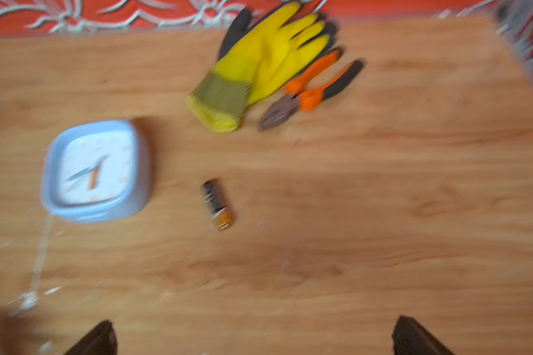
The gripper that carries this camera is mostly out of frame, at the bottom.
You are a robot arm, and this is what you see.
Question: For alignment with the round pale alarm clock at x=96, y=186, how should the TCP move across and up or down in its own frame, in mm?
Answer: 159 millimeters left, then 50 millimeters down.

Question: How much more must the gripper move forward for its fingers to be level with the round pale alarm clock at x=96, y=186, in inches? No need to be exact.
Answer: About 7 inches.

